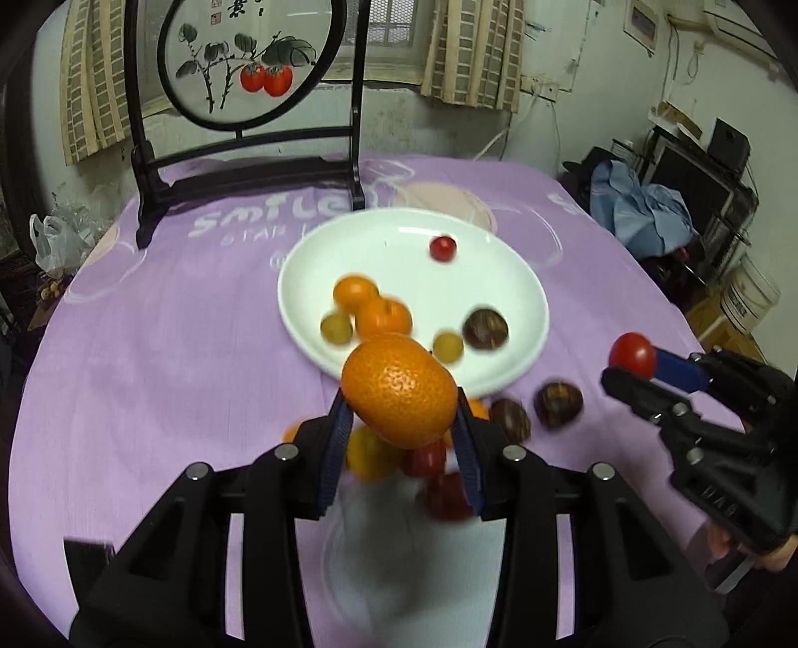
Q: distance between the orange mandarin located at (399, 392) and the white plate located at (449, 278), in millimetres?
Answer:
It comes to 249 millimetres.
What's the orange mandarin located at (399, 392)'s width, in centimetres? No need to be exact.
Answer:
Maybe 4 centimetres.
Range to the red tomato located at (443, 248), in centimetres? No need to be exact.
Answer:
Somewhere near 33 centimetres.
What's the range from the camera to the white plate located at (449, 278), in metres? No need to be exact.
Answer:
Looks like 0.33 metres.
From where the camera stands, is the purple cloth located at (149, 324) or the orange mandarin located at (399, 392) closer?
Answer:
The orange mandarin, it seems.
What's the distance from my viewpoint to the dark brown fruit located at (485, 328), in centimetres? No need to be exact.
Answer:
Depth: 25 centimetres.
